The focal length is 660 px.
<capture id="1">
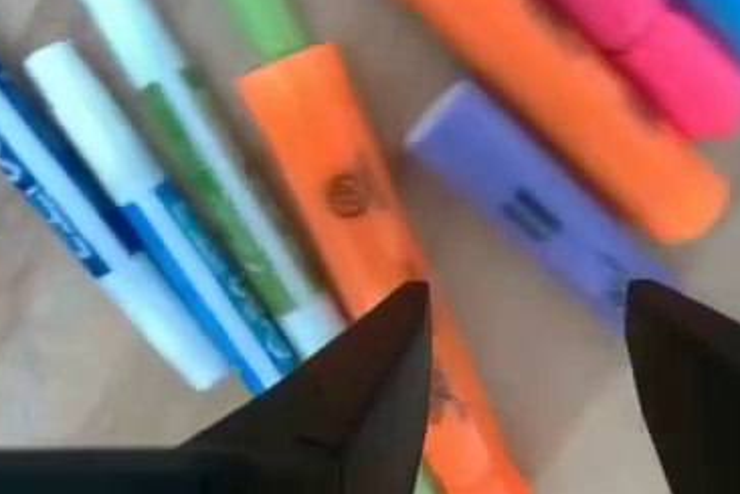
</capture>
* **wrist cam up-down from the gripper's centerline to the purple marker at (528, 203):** Up: 7 millimeters
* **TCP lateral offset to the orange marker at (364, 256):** Left: 29 millimeters
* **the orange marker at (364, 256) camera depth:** 132 millimeters
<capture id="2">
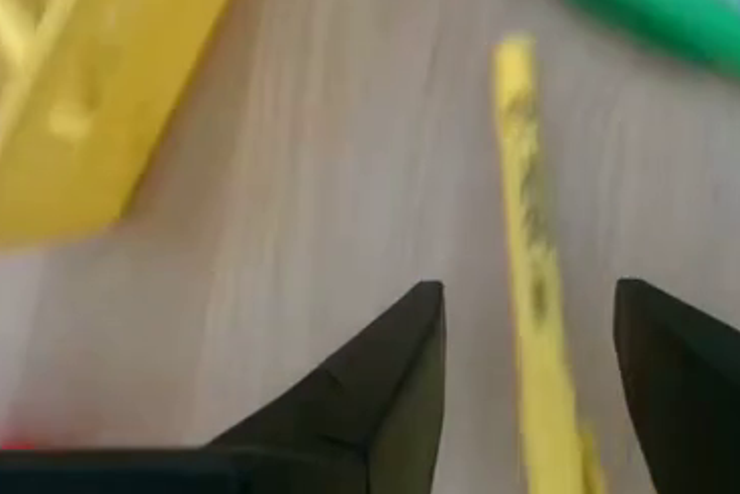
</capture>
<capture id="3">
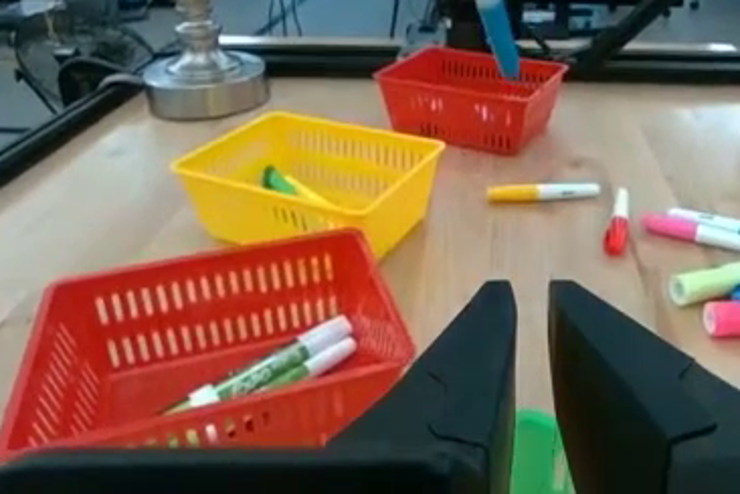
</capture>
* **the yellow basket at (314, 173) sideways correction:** Left: 126 millimeters
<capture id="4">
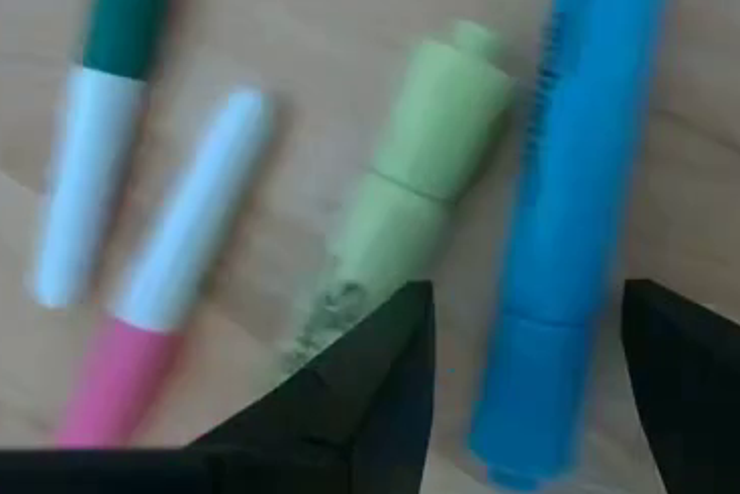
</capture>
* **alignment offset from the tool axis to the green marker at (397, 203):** Left: 22 millimeters, up: 11 millimeters
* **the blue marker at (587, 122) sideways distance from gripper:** Right: 11 millimeters
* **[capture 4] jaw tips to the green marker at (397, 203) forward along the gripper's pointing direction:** 18 millimeters
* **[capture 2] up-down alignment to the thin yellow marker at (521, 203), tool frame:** Up: 3 millimeters
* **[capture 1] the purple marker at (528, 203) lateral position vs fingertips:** Right: 4 millimeters
